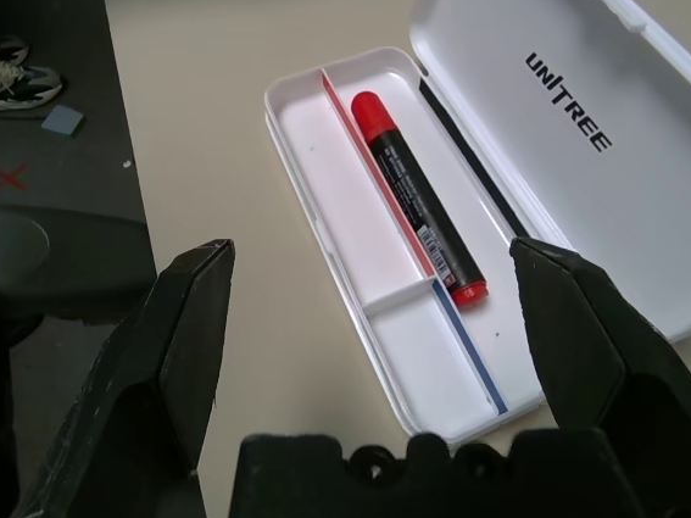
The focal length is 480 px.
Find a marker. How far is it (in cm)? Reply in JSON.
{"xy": [456, 266], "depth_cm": 20.2}
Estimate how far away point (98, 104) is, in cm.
126.3
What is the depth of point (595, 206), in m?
0.188
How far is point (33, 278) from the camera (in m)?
0.354
